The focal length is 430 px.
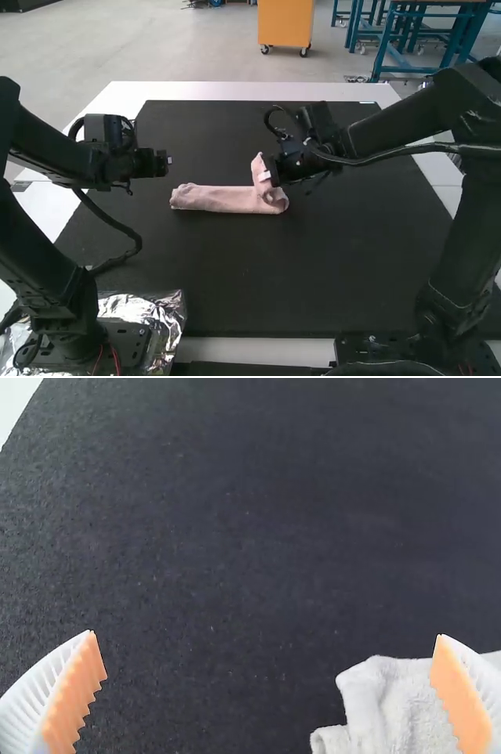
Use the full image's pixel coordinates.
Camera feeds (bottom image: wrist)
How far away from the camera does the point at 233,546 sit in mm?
273

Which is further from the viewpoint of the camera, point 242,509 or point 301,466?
point 301,466

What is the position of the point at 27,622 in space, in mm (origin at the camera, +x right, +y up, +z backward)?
(-150, -30, -225)

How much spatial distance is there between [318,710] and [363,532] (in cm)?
13.0

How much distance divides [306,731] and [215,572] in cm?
10.9

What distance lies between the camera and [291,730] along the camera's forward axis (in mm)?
214

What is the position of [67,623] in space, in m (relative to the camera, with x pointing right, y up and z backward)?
(-0.120, -0.029, -0.229)

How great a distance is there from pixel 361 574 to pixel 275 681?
3.60 inches

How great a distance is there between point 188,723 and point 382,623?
12.9cm

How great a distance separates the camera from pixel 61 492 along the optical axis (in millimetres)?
281

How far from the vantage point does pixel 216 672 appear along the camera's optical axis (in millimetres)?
227

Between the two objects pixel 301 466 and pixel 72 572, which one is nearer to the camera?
pixel 72 572

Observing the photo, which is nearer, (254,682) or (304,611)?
(254,682)

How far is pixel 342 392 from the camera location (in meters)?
0.389

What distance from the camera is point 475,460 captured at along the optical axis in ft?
1.193

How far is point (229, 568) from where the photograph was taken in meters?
0.263

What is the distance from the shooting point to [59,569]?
0.247 metres
